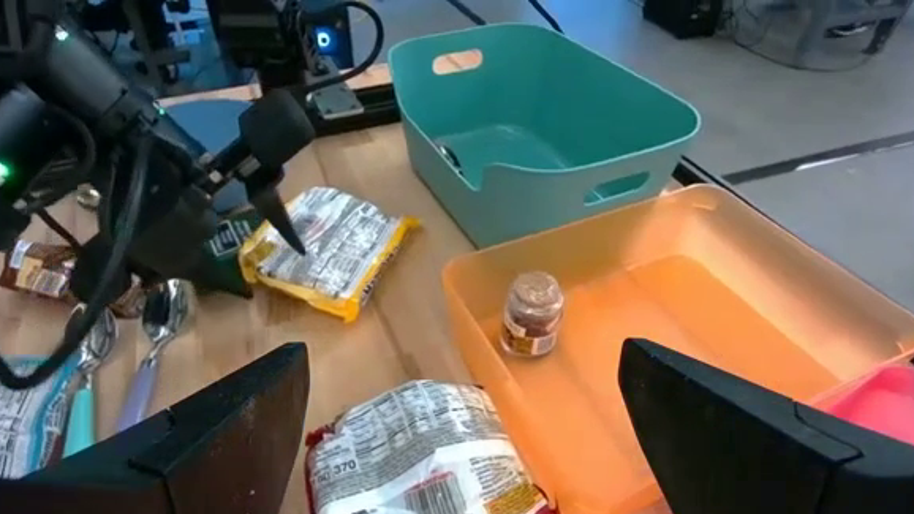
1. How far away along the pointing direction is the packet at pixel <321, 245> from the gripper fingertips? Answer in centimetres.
Looks like 30.6 cm.
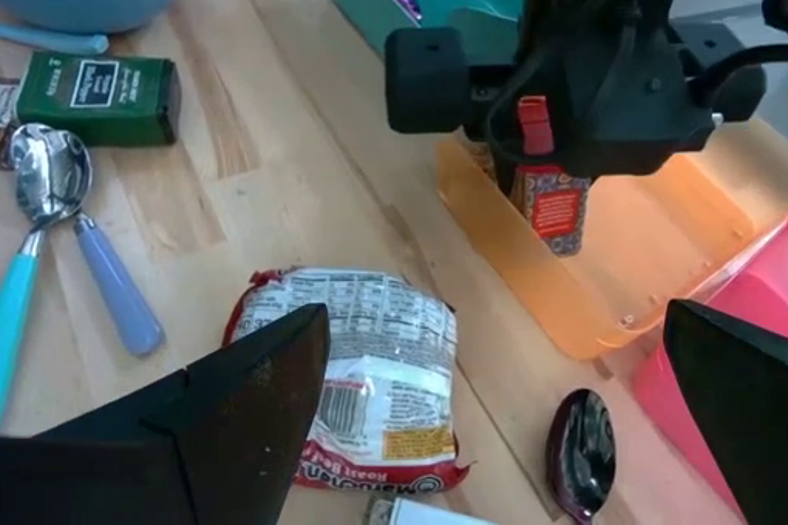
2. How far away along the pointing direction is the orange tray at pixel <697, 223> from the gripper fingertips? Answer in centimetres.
Looks like 30.1 cm.
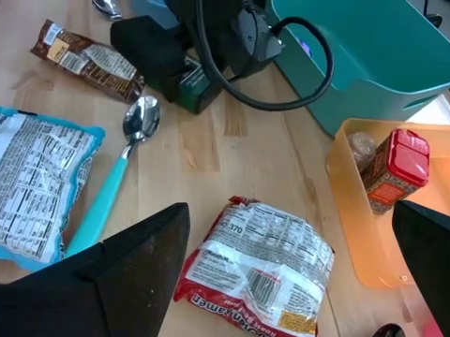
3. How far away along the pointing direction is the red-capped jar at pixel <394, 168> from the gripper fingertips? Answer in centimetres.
Looks like 19.6 cm.
